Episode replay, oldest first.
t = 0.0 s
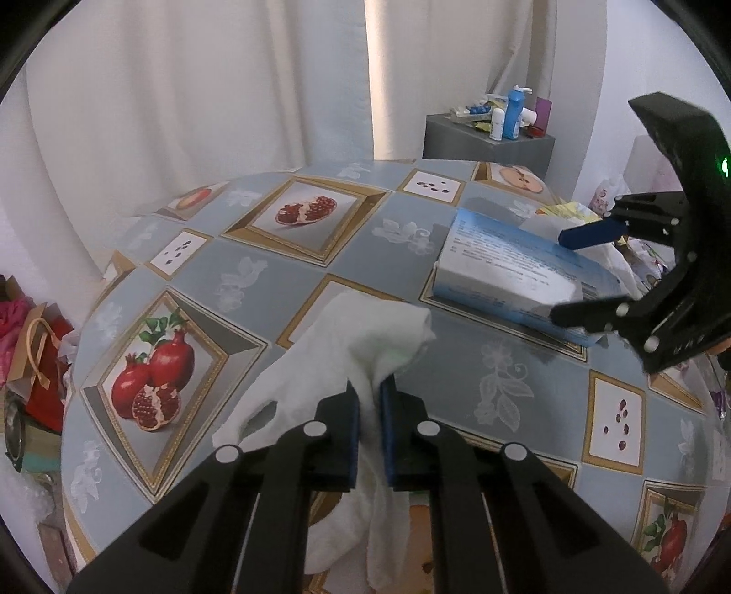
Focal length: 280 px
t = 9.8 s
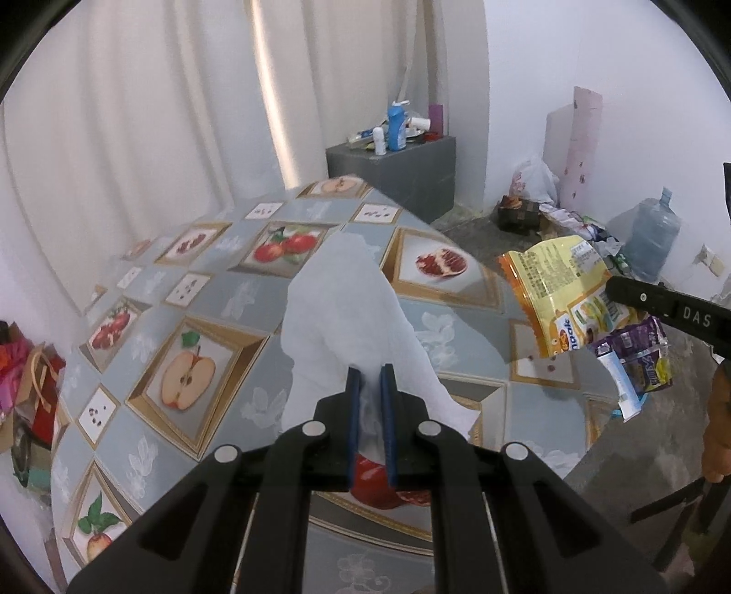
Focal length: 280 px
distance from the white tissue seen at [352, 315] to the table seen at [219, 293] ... 23.4 centimeters
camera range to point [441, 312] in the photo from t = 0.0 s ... 18.0 centimeters
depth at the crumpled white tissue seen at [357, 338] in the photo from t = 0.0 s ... 11.7 centimeters
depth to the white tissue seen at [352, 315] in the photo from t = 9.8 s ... 13.6 centimeters
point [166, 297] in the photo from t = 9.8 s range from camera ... 31.1 centimeters
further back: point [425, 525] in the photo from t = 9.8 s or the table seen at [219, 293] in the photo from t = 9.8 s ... The table seen at [219, 293] in the photo from t = 9.8 s
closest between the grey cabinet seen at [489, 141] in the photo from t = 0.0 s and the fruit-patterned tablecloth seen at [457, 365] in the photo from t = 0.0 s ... The fruit-patterned tablecloth
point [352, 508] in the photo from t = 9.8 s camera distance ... 13.7 centimeters
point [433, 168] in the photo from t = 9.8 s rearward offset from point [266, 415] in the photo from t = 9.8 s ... 88.2 centimeters
